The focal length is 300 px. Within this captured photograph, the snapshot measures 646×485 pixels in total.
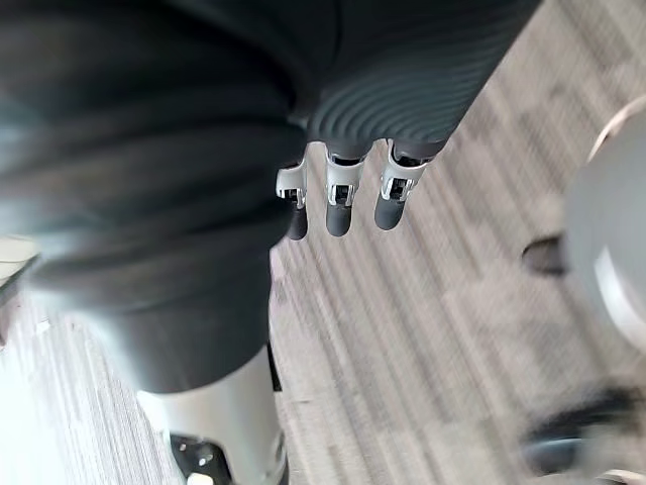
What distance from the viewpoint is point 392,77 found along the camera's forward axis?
0.216 feet

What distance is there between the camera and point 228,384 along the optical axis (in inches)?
2.57

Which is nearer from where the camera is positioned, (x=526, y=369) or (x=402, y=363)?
(x=526, y=369)

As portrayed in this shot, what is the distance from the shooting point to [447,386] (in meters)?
0.602

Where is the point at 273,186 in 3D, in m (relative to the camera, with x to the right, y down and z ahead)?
(-0.009, -0.014, 0.061)

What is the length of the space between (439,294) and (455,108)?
0.575m

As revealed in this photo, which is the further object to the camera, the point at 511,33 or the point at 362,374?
the point at 362,374

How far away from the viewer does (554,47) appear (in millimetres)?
503

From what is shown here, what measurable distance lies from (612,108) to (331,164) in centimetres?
59.7

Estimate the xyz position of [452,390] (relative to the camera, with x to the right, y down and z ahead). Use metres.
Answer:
(0.269, 0.266, 0.598)

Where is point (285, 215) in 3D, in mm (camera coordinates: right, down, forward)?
(-7, -8, 66)

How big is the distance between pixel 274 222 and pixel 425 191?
0.606m

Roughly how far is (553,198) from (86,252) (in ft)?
2.113

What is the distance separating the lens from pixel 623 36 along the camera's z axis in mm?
460

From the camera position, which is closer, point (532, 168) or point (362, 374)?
point (532, 168)

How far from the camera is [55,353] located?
54.13 inches

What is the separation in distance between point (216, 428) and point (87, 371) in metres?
1.554

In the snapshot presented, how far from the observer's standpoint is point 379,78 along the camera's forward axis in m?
0.066

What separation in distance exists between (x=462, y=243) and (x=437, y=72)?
573 millimetres

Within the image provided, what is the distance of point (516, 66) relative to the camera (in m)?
0.529

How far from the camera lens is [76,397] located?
129.9 cm
